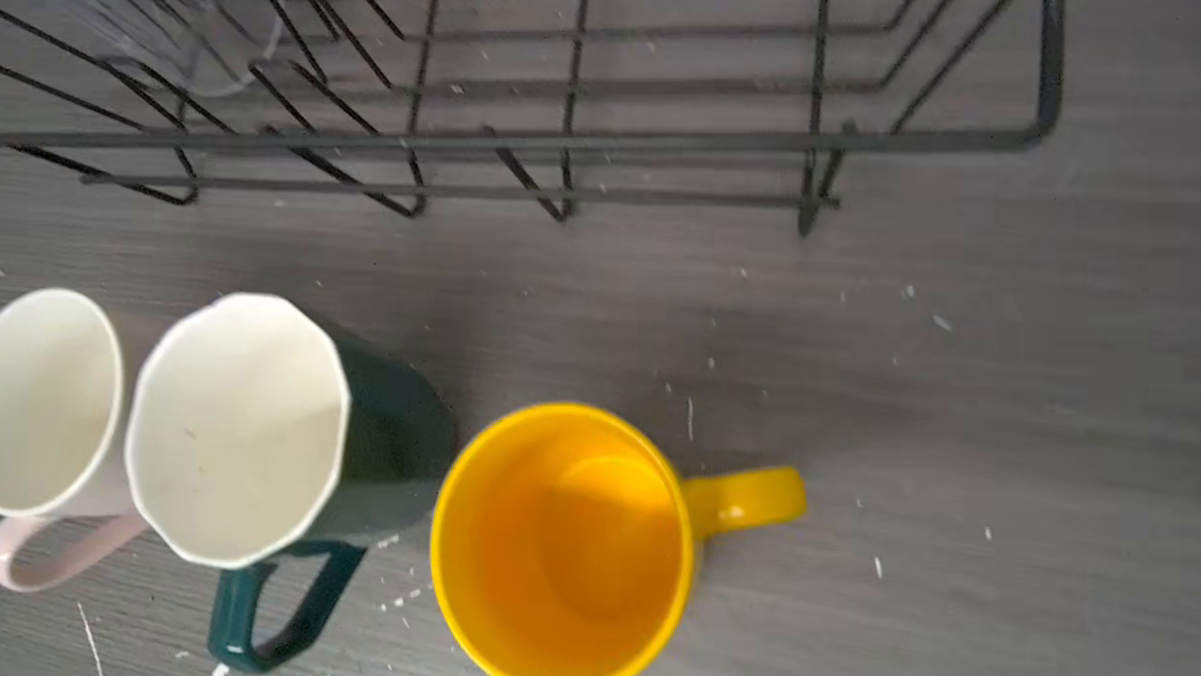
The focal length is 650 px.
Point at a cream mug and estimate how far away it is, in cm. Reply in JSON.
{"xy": [52, 359], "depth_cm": 27.8}
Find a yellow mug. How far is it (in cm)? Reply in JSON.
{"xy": [572, 525], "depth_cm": 28.5}
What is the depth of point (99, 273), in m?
0.387
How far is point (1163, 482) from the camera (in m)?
0.245
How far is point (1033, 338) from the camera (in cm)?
26.3
